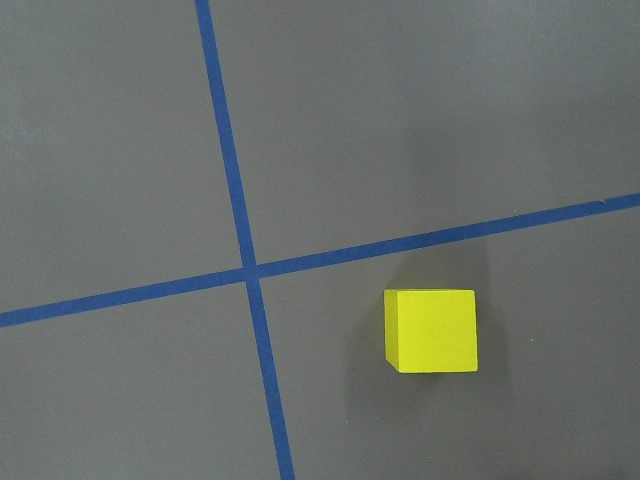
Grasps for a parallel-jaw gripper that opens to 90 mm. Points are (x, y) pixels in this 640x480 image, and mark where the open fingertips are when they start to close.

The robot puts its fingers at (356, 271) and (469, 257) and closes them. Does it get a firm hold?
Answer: No

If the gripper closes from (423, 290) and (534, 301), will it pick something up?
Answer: No

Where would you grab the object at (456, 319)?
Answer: [[366, 338], [480, 320]]

